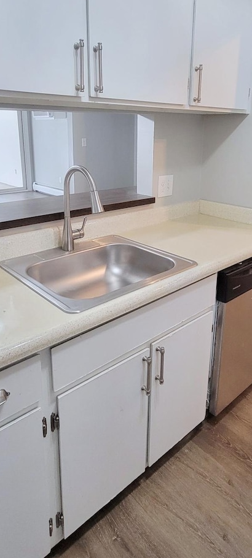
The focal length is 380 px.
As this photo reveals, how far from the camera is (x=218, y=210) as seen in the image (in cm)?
223

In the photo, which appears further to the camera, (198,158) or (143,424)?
(198,158)

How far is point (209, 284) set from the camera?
1539 millimetres

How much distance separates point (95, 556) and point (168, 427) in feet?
1.58

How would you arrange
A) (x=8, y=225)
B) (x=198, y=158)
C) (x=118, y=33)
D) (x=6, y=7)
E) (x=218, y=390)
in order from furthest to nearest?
1. (x=198, y=158)
2. (x=218, y=390)
3. (x=8, y=225)
4. (x=118, y=33)
5. (x=6, y=7)

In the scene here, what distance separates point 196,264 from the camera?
57.5 inches

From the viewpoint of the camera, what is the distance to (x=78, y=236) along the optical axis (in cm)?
161

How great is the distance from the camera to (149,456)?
5.19 ft

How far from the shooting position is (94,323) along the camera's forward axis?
1105 millimetres

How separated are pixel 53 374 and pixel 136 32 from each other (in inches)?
47.0

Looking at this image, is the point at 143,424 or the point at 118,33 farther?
the point at 143,424

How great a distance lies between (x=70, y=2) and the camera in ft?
3.54

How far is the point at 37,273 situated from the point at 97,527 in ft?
3.11

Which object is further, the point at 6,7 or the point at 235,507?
the point at 235,507

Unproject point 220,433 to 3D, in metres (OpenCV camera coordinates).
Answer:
(0.45, 0.73, 1.90)

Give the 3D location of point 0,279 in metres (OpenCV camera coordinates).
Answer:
(-0.43, 0.00, 1.33)

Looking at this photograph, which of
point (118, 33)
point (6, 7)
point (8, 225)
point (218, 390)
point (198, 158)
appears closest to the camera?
point (6, 7)

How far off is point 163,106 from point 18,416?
1.25 metres

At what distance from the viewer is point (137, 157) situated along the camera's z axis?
2022mm

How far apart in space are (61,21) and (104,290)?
39.7 inches

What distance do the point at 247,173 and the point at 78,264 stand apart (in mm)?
1113

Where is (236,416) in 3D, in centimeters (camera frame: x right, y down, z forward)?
(57, 68, 200)

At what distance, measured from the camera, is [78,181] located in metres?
4.31
